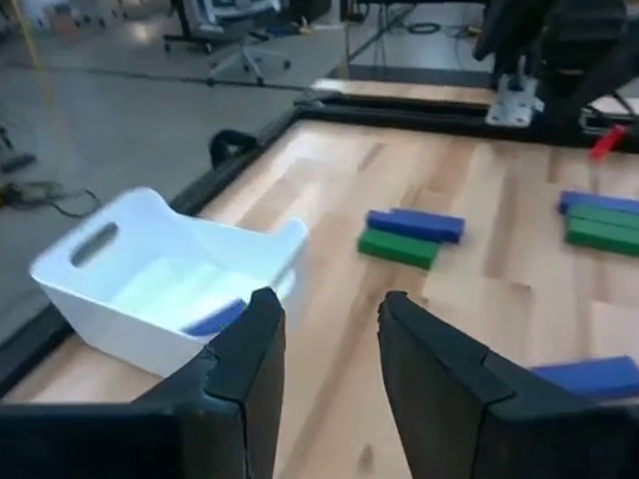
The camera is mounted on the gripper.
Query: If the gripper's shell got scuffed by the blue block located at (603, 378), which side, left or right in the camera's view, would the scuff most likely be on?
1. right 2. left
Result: 1
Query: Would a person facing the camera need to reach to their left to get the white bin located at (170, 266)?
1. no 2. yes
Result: 1
